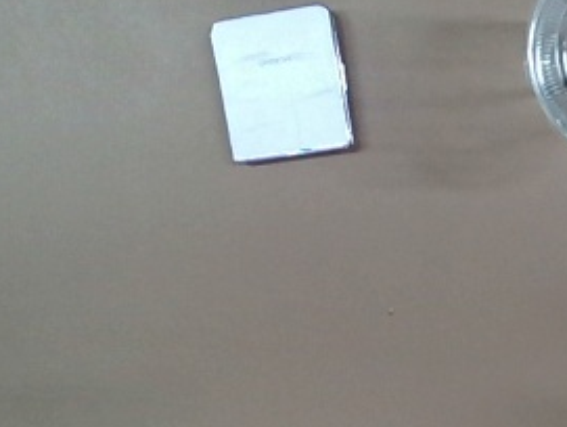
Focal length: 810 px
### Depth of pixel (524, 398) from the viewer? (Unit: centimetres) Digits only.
51.2

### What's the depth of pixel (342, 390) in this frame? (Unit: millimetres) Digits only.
538

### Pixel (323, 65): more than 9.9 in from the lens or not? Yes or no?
Yes.

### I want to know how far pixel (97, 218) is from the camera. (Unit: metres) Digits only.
0.559

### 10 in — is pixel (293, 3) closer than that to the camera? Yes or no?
No.

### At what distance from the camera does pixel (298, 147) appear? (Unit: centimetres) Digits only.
51.3

